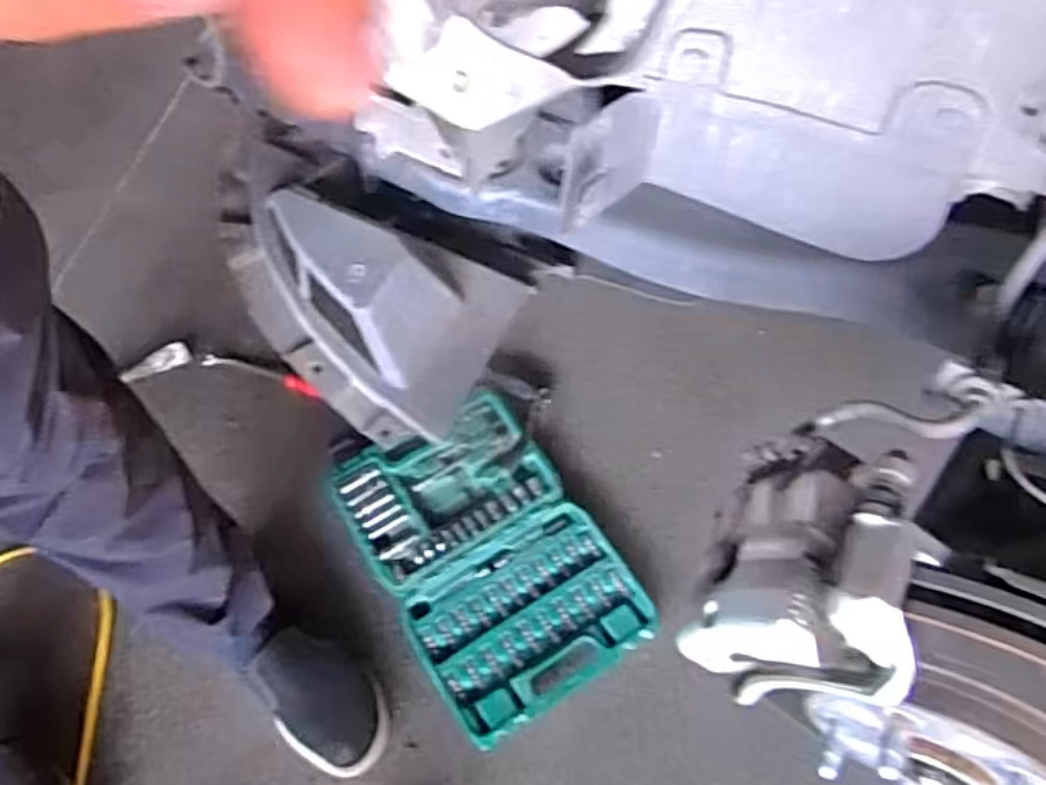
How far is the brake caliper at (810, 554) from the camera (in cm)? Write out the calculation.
Edge pixels: (810, 436), (810, 693)
True span ≈ 16.4 cm
Span in the image = 693 - 436 = 257 px
Focal length ≈ 840 px
Depth = focal length · true span / span in the image = 840 · 16.4 / 257 = 53.6 cm
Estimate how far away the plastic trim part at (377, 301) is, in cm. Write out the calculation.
Edge pixels: (222, 185), (508, 329)
True span ≈ 30.2 cm
Span in the image = √((508 - 222)² + (329 - 185)²) = 320 px
Depth = focal length · true span / span in the image = 840 · 30.2 / 320 = 79.3 cm
